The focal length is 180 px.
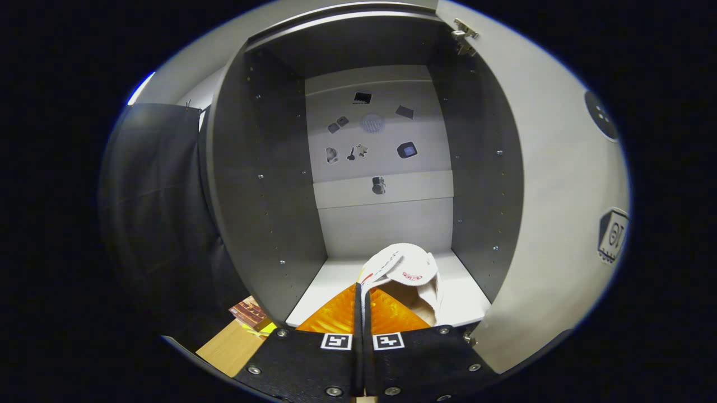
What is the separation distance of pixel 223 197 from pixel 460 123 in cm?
41.5

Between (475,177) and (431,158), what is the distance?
146 millimetres

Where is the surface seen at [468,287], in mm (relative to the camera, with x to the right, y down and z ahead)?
(197, 170, 275)

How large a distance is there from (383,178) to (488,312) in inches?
15.03

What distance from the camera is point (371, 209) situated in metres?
0.447

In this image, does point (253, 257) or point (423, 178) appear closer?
point (253, 257)

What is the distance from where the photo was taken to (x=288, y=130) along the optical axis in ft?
1.070

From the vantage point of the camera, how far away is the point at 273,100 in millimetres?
254

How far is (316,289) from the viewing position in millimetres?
336

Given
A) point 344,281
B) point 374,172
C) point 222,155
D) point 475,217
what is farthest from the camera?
point 374,172

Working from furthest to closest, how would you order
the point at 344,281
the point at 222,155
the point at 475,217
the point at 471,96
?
the point at 344,281, the point at 475,217, the point at 471,96, the point at 222,155

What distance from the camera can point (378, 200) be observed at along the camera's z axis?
43.9 centimetres

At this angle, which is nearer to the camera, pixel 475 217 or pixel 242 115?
pixel 242 115

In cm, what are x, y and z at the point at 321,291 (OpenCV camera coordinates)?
(-8.3, 19.1, 32.7)

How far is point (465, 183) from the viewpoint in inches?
12.98

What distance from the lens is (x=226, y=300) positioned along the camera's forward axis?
63.3 centimetres

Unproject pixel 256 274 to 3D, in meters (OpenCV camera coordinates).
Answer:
(-0.147, 0.104, 0.207)

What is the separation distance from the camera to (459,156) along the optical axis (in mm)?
336

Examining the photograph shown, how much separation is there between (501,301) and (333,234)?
0.414m

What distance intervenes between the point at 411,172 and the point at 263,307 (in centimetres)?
43.0

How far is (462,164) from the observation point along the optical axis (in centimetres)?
32.8

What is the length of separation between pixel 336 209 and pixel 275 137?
0.247 meters

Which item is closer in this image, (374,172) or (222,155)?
(222,155)
